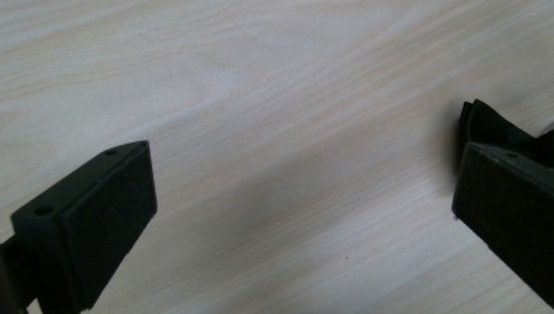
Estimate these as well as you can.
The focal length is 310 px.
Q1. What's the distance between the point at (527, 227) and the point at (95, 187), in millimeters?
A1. about 97 mm

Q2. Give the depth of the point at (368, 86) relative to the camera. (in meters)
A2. about 0.162 m

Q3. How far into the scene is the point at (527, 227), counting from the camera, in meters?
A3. about 0.068 m

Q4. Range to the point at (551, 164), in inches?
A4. about 5.5 in

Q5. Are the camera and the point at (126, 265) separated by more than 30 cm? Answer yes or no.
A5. no

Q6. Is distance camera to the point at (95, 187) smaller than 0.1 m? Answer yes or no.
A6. yes

